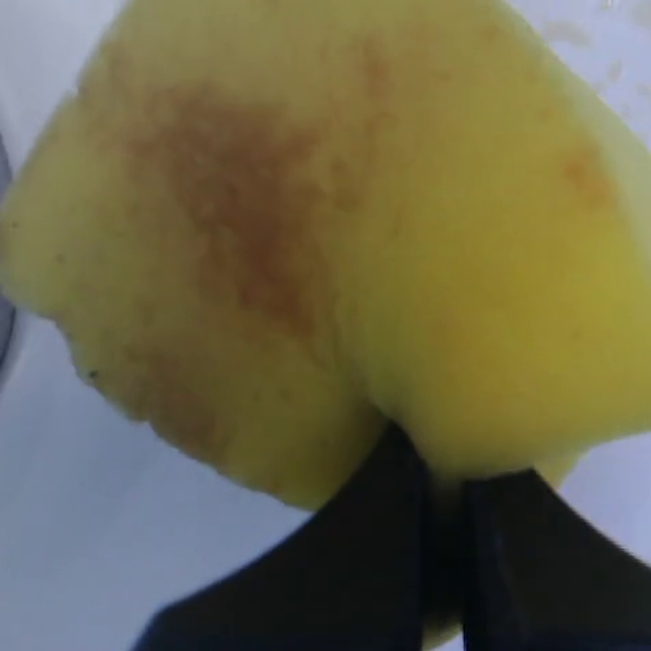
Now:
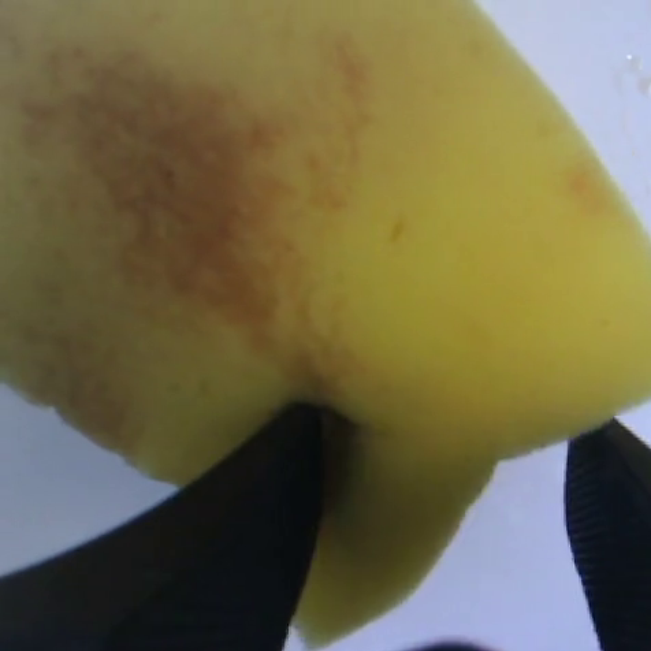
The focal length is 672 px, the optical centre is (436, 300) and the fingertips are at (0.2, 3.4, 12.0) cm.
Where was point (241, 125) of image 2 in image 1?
[285, 137]
